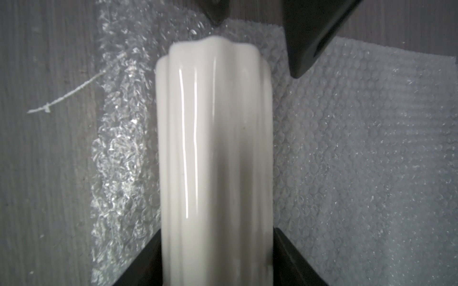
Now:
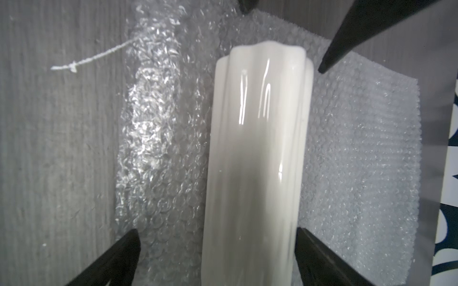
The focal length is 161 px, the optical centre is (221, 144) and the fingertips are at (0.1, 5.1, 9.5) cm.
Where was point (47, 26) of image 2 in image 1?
[22, 75]
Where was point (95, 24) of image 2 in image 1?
[64, 65]
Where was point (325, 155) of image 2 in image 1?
[329, 163]
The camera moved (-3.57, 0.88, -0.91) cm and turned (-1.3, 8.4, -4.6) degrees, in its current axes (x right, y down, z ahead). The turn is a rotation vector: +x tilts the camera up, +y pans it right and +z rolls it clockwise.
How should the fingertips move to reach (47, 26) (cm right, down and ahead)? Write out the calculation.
Same point in image 1: (22, 75)
Lens distortion: small
Corrected for the turn = (22, 75) rotated by (1.3, -8.4, 4.6) degrees = (-46, 33)
Parallax in x = -46 - 47 = -93 px
Pixels from centre = -46 - 221 = -267 px
Depth = (focal length * move right - pixels from centre * move ahead) / parallax = (161 * (-3.57) - (-267) * (-0.91)) / (-93) = (-574.77 - 242.97) / (-93) = -817.74 / (-93) = 8.8 cm
Right of the camera ≈ -9.6 cm
Down from the camera ≈ -6.1 cm
Offset = (right, down, depth) - fingertips = (-9.6, -6.1, 8.8) - (0.1, 5.1, 9.5) = (-9.7, -11.2, -0.7) cm
Is that point where the fingertips would close? no
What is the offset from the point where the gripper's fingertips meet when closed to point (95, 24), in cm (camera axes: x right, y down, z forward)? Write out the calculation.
Same point in image 1: (64, 65)
Lens distortion: small
Corrected for the turn = (64, 65) rotated by (1.3, -8.4, 4.6) degrees = (16, 30)
Parallax in x = 16 - 95 = -79 px
Pixels from centre = 16 - 221 = -205 px
Depth = (focal length * move right - pixels from centre * move ahead) / parallax = (161 * (-3.57) - (-205) * (-0.91)) / (-79) = (-574.77 - 186.55) / (-79) = -761.32 / (-79) = 9.6 cm
Right of the camera ≈ -7.6 cm
Down from the camera ≈ -6.8 cm
Offset = (right, down, depth) - fingertips = (-7.6, -6.8, 9.6) - (0.1, 5.1, 9.5) = (-7.7, -11.9, 0.1) cm
Is that point where the fingertips would close? no
